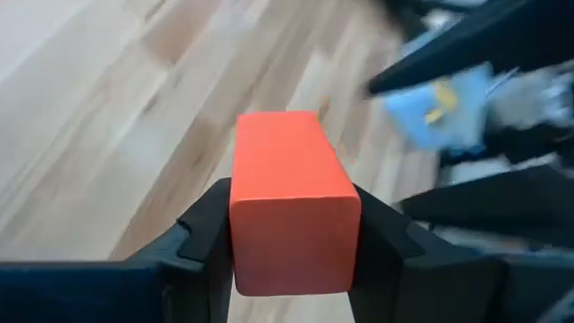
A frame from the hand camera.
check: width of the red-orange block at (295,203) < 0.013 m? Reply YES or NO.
NO
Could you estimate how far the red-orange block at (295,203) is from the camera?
7.7 cm
